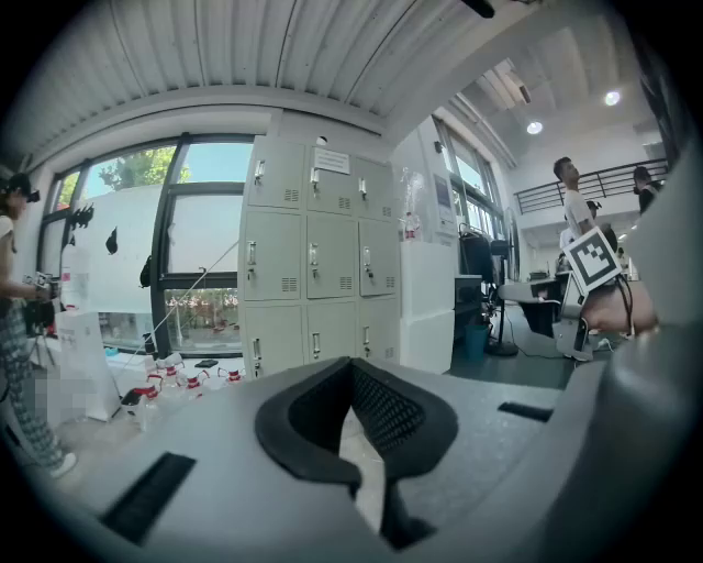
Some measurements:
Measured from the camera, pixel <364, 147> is 152.3 centimeters away.
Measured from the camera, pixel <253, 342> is 68.2 centimeters away.
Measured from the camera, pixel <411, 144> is 185.9 centimeters away.
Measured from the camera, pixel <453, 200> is 217.3 centimeters away.
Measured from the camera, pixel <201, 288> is 111.2 centimeters away.
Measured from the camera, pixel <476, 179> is 354.1 centimeters away.
